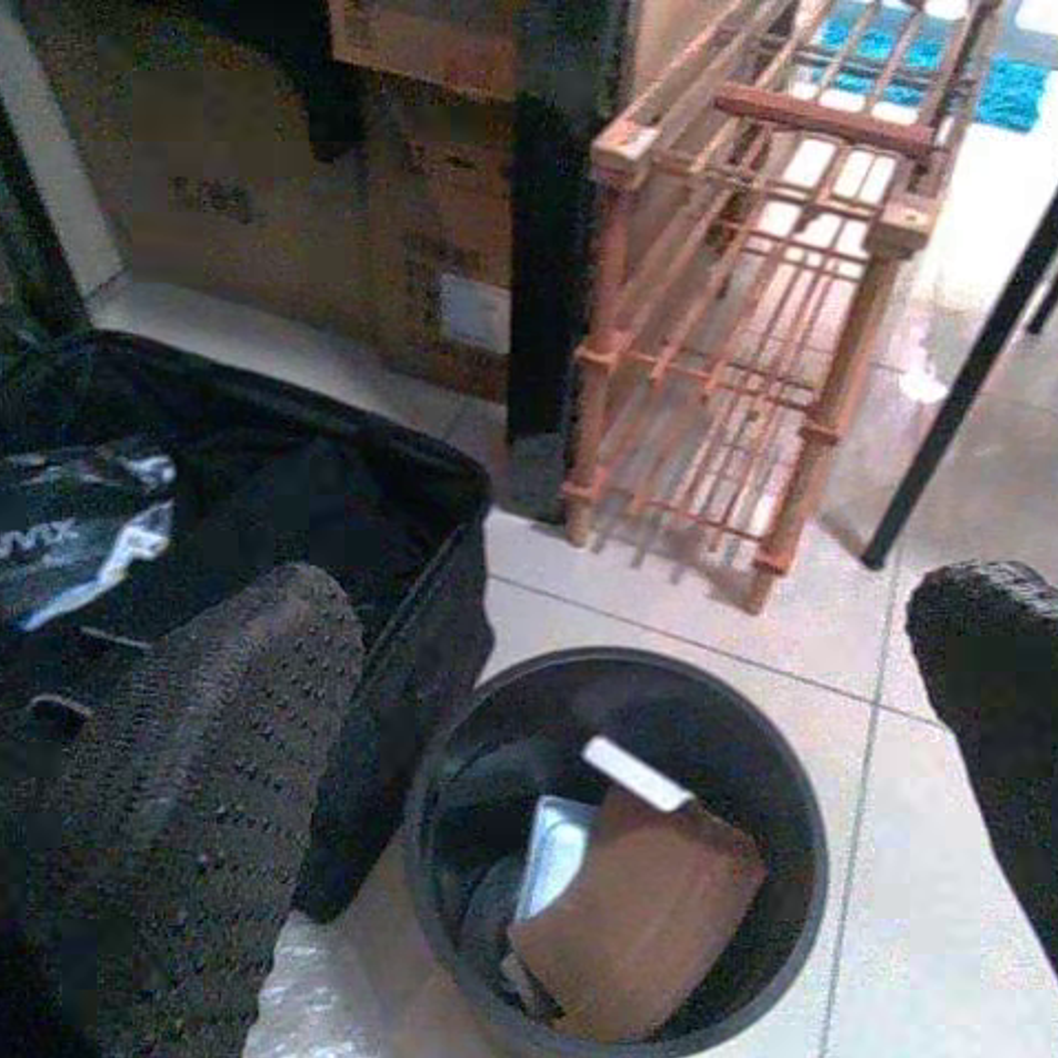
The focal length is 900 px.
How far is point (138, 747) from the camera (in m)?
0.066
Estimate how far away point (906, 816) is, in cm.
78.9
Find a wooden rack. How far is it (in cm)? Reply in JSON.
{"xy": [705, 429], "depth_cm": 106.5}
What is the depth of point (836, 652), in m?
0.888
